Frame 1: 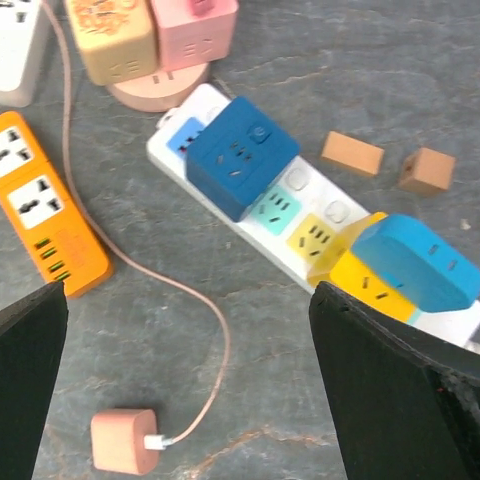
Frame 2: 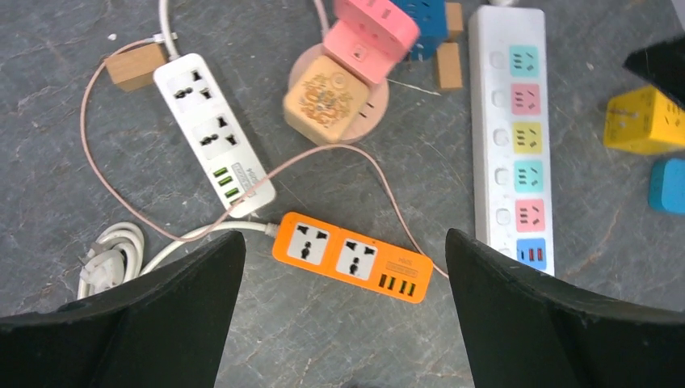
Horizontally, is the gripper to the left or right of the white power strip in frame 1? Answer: right
